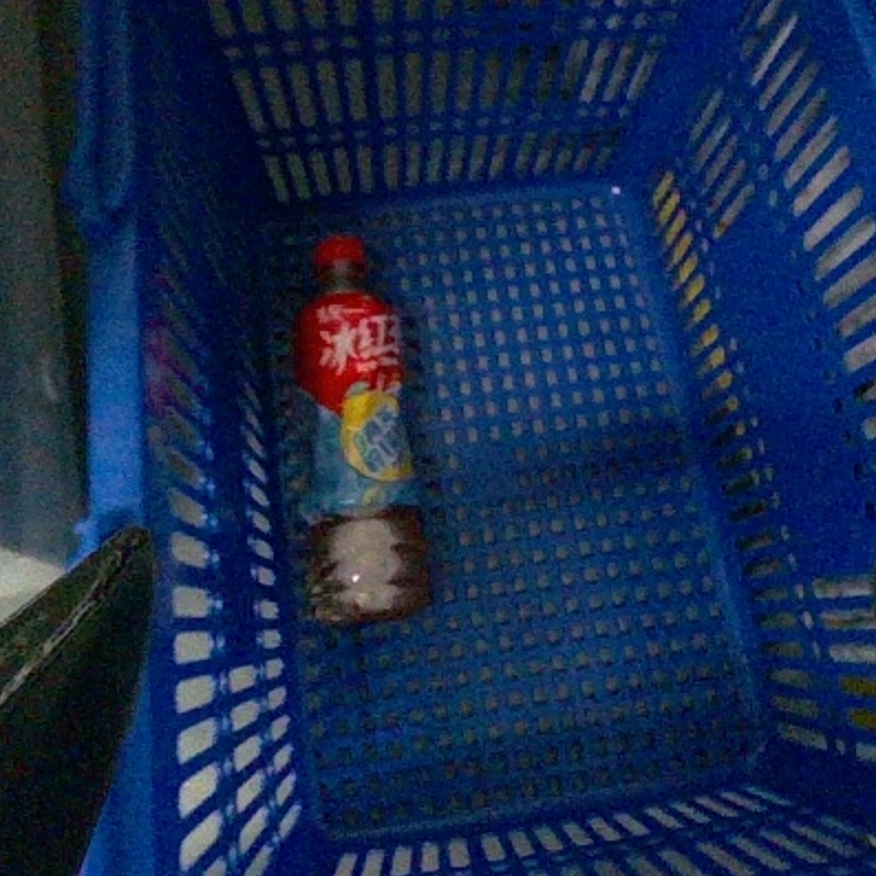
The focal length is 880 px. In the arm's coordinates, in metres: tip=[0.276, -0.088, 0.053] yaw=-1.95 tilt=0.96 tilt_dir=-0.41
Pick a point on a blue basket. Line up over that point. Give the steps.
Blue basket: pixel (788, 380)
Spot straight below the gripper: (412, 725)
Error right in the image ≈ 0.186 m
Error up in the image ≈ 0.161 m
Image right, in the arm's axes = (cos(yaw), sin(yaw)) = (cos(-1.95), sin(-1.95)) = (-0.370, -0.929)
Image up, in the arm's axes = (-sin(yaw), cos(yaw)) = (0.929, -0.370)
Move = error right × image right + error up × image up = 0.186 × (-0.370, -0.929) + 0.161 × (0.929, -0.370) = (0.081, -0.232) m
Target = tip + move = (0.276, -0.088) + (0.081, -0.232) = (0.357, -0.320) m
Distance to move = √(0.081² + (-0.232)²) = 0.246 m
Lined up to begin with (within 0.02 m)? 0.246 ≥ 0.02, so no
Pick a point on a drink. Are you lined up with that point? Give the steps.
Drink: pixel (351, 435)
Spot straight below the gripper: (412, 725)
Error right in the image ≈ -0.037 m
Error up in the image ≈ 0.145 m
Image right, in the arm's axes = (cos(yaw), sin(yaw)) = (cos(-1.95), sin(-1.95)) = (-0.370, -0.929)
Image up, in the arm's axes = (-sin(yaw), cos(yaw)) = (0.929, -0.370)
Move = error right × image right + error up × image up = -0.037 × (-0.370, -0.929) + 0.145 × (0.929, -0.370) = (0.148, -0.019) m
Target = tip + move = (0.276, -0.088) + (0.148, -0.019) = (0.424, -0.107) m
Distance to move = √(0.148² + (-0.019)²) = 0.149 m
Lined up (within 0.02 m)? 0.149 ≥ 0.02, so no
